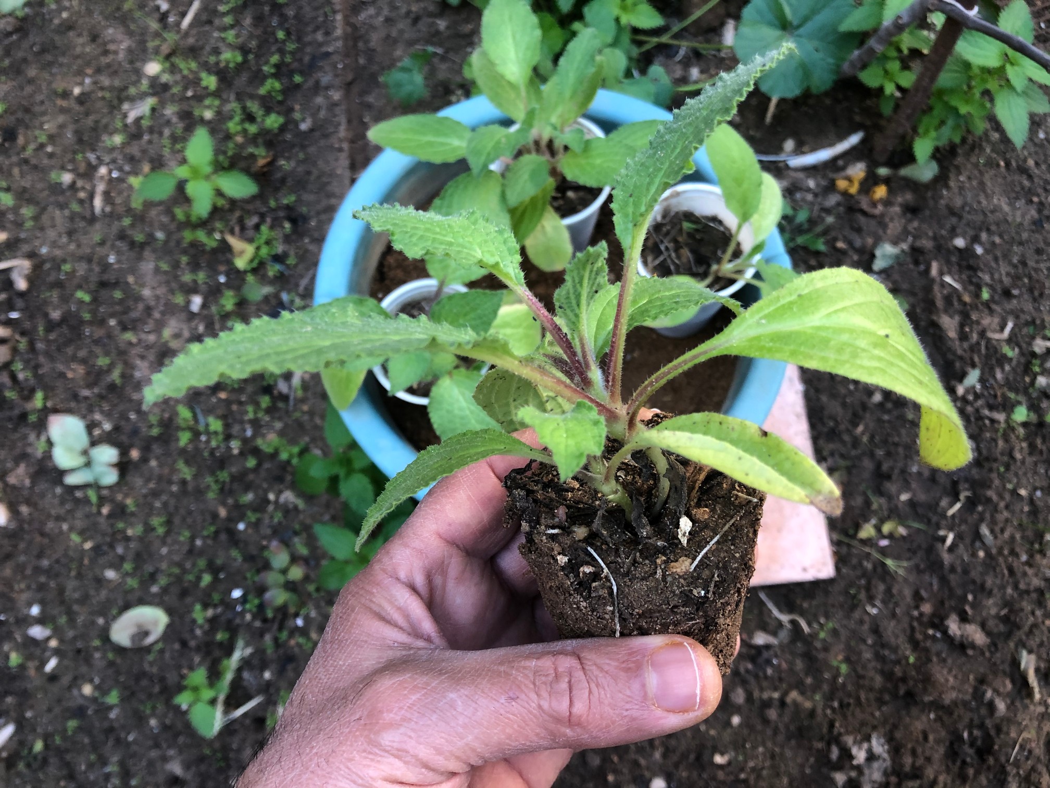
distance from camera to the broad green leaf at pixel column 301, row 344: 20.9 cm
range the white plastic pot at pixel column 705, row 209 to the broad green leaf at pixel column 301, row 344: 29.1 cm
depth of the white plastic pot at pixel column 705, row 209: 45.0 cm
